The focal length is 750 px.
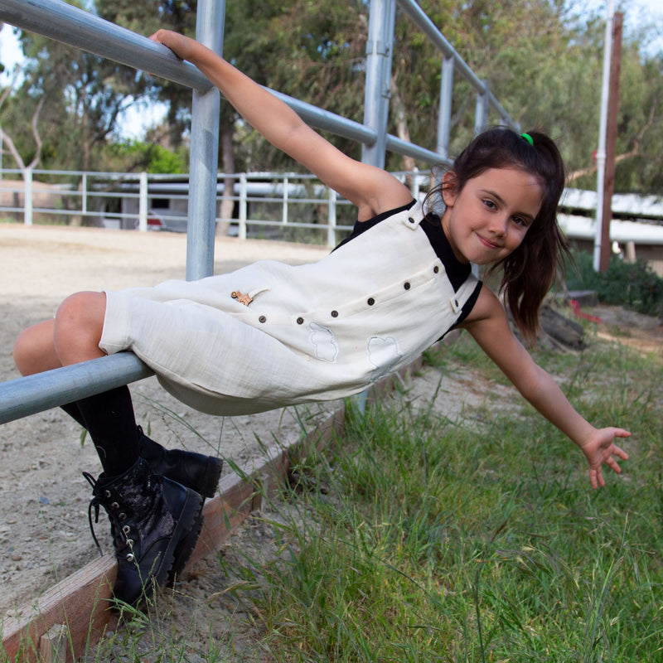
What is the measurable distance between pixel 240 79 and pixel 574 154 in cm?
1752

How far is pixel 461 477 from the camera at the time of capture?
2.23m

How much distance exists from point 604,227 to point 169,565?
36.9ft

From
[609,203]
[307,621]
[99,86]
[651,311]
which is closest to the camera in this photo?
[307,621]

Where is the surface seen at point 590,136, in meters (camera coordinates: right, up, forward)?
(6.06, 4.56, 17.48)

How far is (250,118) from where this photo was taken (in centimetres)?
155

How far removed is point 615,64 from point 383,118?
10735mm

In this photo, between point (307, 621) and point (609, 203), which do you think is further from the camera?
point (609, 203)

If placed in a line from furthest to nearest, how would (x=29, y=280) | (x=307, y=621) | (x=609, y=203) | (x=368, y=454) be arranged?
(x=609, y=203) → (x=29, y=280) → (x=368, y=454) → (x=307, y=621)

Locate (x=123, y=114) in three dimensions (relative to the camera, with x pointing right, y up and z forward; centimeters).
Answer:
(-652, 680, 2347)

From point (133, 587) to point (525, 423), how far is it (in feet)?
6.88

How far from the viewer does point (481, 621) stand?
153cm

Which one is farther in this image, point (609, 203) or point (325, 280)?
point (609, 203)

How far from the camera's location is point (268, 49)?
1599 cm

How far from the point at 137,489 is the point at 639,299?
26.2ft

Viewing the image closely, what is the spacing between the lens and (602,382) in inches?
164

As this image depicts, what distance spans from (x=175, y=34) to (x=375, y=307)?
2.09 feet

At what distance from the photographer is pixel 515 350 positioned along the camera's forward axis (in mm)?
1770

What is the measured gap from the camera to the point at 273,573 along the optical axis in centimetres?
163

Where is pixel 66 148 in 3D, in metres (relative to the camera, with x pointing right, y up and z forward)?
(-8.35, 5.76, 23.58)

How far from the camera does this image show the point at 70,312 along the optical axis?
119cm

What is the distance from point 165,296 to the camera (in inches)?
52.4

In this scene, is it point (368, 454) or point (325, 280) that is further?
point (368, 454)
